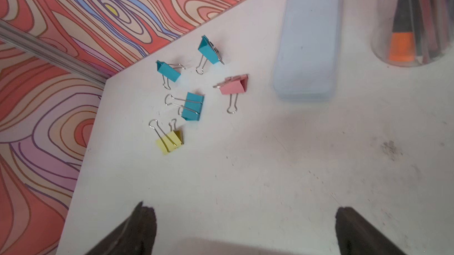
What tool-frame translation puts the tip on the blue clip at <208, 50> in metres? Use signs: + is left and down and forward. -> (0.085, -0.022, 0.334)
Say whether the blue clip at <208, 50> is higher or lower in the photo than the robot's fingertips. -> higher
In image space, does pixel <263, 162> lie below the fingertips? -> no
